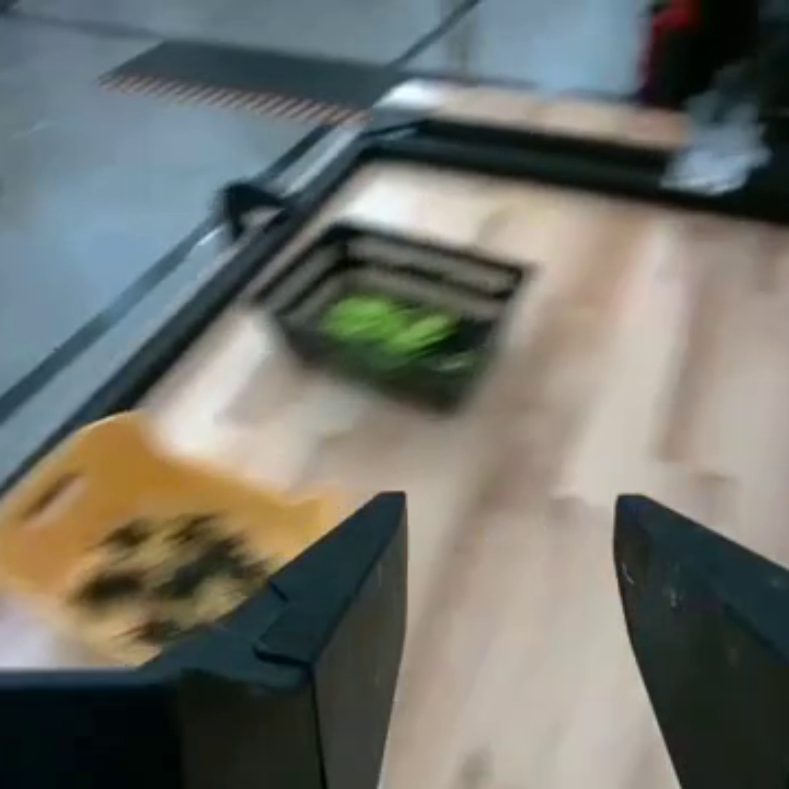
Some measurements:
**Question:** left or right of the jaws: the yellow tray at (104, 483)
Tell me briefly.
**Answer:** Looks like left.

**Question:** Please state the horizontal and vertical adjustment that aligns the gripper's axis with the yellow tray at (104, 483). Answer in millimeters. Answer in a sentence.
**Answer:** Go 192 mm left and 112 mm down.

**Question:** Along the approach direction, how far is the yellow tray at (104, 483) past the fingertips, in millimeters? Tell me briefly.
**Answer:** 238 mm more.

